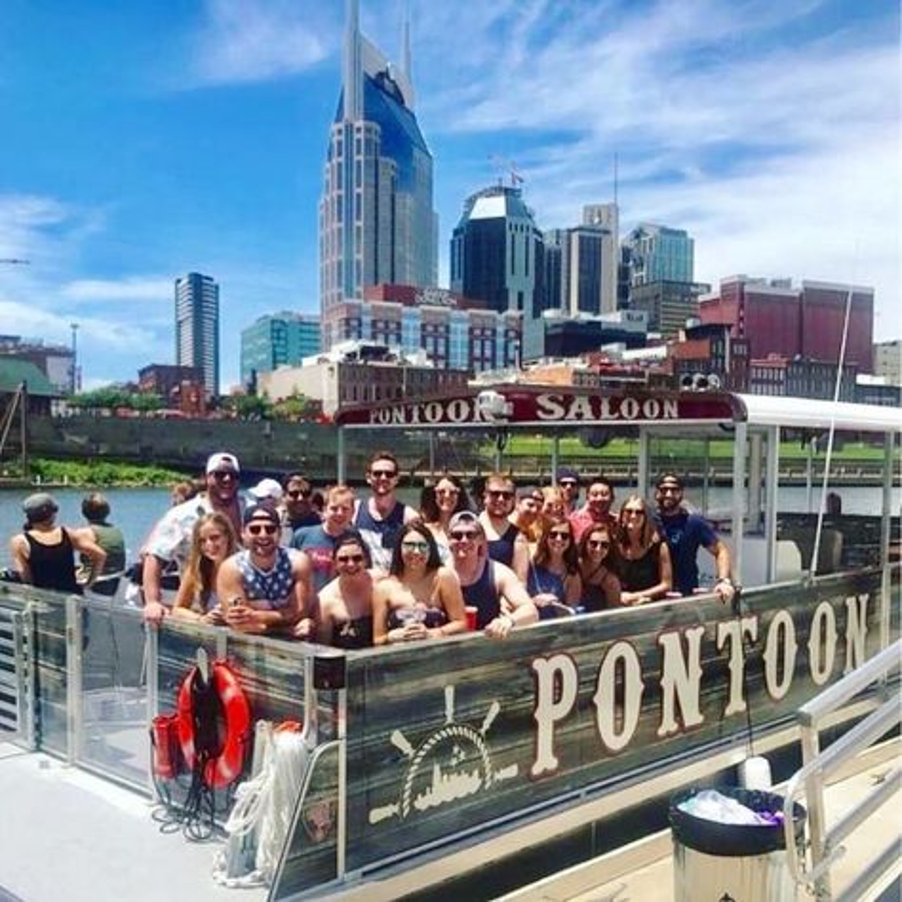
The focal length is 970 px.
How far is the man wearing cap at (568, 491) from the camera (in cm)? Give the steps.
Edge pixels: (568, 468), (568, 514)
Real span ≈ 33.0 cm
Span in pixels = 514 - 468 = 46 px
Depth = focal length × real span / span in pixels = 970 × 33.0 / 46 = 695.9 cm
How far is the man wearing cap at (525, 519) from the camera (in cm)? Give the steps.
Edge pixels: (531, 487), (529, 544)
Real span ≈ 34.3 cm
Span in pixels = √((531 - 529)² + (544 - 487)²) = 57 px
Depth = focal length × real span / span in pixels = 970 × 34.3 / 57 = 583.7 cm
